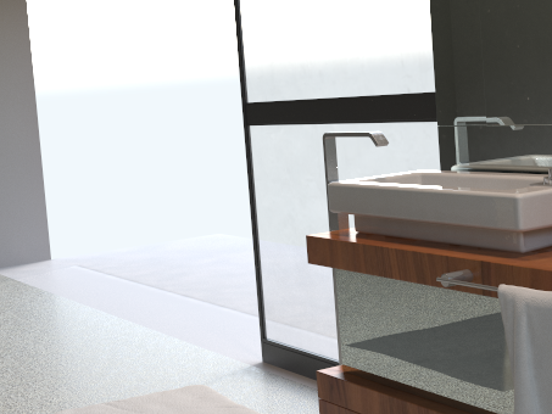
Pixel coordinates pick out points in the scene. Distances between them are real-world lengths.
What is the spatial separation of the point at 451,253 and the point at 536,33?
2.22 ft

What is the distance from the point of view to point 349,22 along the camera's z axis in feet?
20.4

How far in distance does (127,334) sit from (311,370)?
130 centimetres

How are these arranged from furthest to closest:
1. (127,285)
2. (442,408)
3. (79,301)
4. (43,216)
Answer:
(43,216) → (127,285) → (79,301) → (442,408)

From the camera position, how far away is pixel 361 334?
121 inches

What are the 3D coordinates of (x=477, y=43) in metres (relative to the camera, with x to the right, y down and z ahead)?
(0.57, -0.47, 3.14)

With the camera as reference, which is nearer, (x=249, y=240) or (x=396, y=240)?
(x=396, y=240)

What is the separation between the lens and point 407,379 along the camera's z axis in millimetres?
2922

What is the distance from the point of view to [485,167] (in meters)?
3.17

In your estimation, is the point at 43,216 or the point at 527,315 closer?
the point at 527,315

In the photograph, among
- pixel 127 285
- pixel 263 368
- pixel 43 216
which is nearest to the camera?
pixel 263 368

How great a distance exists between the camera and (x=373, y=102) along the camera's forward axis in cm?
370

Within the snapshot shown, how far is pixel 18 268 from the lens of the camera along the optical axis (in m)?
7.53

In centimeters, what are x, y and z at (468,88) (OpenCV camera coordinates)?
(55, -34, 319)

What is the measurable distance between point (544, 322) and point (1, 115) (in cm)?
592

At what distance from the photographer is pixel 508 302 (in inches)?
93.3

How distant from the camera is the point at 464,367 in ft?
8.93

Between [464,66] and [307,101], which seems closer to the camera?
[464,66]

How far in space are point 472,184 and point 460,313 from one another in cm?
48

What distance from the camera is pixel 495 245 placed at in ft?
8.74

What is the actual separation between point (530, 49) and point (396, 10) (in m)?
3.00

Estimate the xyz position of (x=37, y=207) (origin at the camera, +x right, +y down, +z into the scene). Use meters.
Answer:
(-1.74, 0.01, 7.75)

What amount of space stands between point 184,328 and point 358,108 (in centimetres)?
191
